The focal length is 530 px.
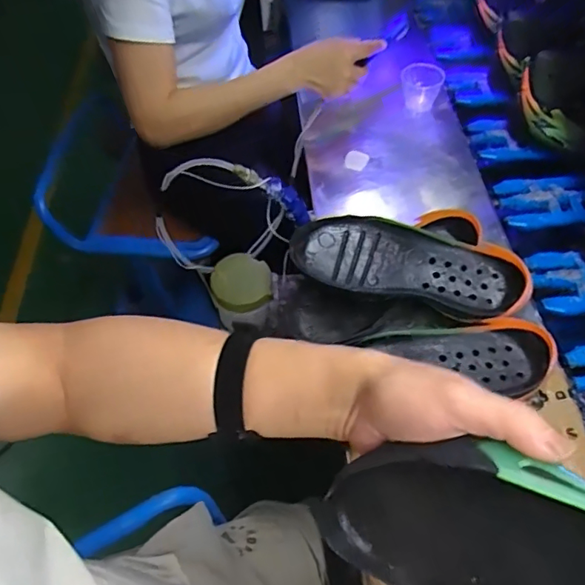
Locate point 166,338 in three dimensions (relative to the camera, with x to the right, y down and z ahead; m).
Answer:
(-0.089, 0.032, 0.376)

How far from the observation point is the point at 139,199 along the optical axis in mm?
1088

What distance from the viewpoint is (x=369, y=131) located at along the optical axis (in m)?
0.85

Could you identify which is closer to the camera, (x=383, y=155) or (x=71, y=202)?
(x=383, y=155)

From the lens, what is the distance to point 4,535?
0.25 m

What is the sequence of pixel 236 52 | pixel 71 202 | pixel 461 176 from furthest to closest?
pixel 71 202, pixel 236 52, pixel 461 176

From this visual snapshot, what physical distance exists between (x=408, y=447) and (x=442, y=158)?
57.9 cm

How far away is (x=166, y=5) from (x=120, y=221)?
48.4 centimetres

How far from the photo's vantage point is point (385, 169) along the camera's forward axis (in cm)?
78.0

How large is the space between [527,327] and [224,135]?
0.50 m

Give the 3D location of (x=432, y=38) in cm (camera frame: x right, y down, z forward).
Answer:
(27.1, -49.0, 102.9)

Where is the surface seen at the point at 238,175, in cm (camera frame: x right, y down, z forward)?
(-5.7, -12.4, 56.5)

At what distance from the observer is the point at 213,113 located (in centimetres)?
77.6

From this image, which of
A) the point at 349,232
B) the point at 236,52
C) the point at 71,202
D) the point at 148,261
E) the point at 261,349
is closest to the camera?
the point at 261,349

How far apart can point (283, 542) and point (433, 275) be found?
333mm

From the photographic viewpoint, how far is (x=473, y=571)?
0.30 m

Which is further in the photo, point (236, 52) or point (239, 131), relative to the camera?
point (236, 52)

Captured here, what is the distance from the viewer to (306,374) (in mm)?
343

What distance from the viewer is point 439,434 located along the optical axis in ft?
0.96

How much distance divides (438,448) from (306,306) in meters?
0.35

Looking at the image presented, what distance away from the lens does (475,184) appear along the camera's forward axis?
743 millimetres

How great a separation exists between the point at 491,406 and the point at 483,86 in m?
0.80

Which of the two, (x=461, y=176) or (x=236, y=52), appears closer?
(x=461, y=176)
